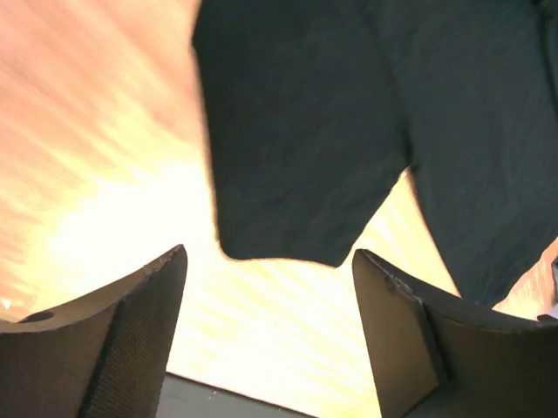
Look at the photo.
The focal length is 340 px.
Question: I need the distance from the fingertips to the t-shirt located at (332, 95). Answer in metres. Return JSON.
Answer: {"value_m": 0.144}

